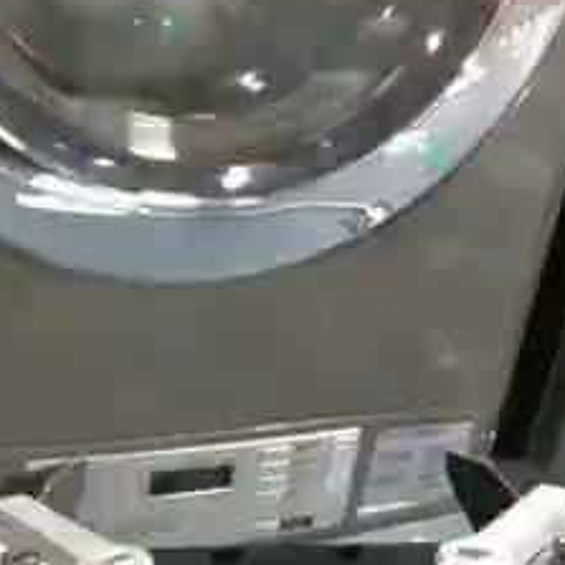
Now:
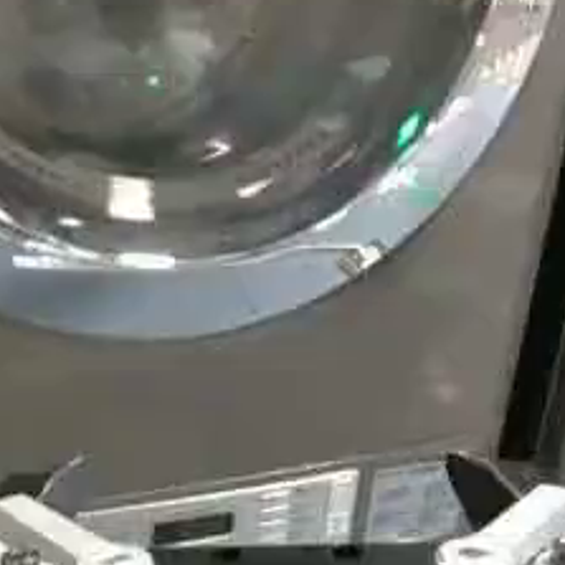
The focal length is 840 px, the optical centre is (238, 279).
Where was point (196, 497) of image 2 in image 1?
[196, 448]
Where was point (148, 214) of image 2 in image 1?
[163, 153]
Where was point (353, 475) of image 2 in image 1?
[355, 434]
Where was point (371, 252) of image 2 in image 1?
[378, 212]
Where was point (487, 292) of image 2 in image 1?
[499, 257]
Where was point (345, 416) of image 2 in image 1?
[349, 376]
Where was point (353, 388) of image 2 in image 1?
[358, 348]
